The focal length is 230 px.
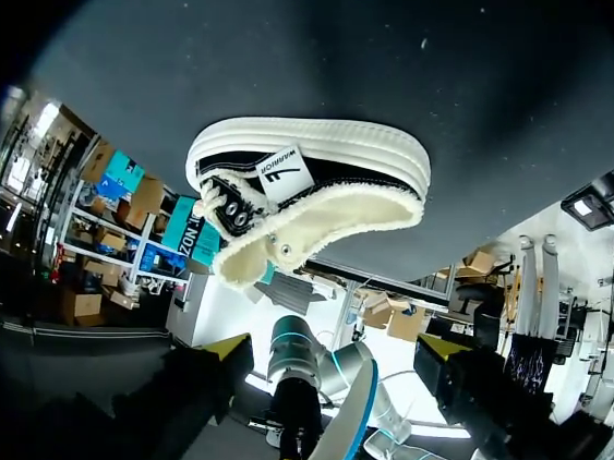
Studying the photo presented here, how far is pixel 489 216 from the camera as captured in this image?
0.173 meters

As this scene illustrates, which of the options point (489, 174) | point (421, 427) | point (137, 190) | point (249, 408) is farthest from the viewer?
point (249, 408)

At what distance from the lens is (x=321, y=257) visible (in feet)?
2.538

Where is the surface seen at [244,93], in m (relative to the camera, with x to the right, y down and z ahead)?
(-0.050, -0.107, 0.151)

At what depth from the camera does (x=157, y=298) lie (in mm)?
3481

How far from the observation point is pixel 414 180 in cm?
13.4

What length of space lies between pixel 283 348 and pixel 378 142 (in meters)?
0.393

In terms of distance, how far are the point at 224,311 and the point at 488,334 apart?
12.976 feet

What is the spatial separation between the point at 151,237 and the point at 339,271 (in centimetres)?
265.8

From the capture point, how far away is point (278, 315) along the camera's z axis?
3478 millimetres

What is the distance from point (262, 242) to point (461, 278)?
7.811 feet

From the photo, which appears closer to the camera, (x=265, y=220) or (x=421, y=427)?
(x=265, y=220)

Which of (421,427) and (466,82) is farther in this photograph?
(421,427)

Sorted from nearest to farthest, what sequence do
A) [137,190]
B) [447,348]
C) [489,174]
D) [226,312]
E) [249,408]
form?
1. [447,348]
2. [489,174]
3. [137,190]
4. [249,408]
5. [226,312]

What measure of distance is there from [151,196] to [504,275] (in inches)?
134.95

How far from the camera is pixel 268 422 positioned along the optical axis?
22.4 cm

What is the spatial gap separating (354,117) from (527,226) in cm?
187.5

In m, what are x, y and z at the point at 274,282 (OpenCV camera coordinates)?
(-0.507, 0.799, 3.419)

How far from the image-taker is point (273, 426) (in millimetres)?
220

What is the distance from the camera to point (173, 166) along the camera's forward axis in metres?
0.367

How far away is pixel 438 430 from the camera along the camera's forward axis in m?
2.058

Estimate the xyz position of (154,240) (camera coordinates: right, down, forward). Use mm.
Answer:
(-2096, 87, 2634)

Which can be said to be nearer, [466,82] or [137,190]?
[466,82]
